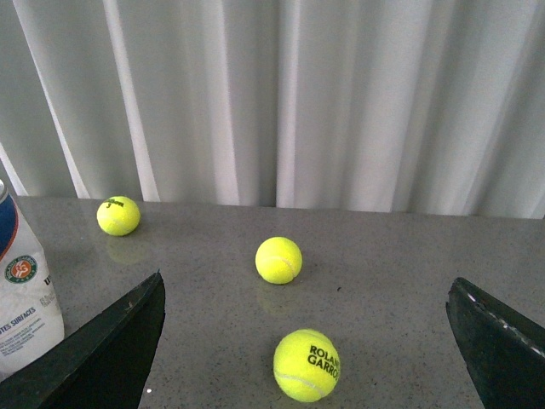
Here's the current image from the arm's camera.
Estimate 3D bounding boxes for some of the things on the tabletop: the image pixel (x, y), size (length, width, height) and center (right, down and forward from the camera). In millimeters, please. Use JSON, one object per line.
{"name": "yellow tennis ball", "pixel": [306, 364], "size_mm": [62, 52, 65], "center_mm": [34, 170, 337]}

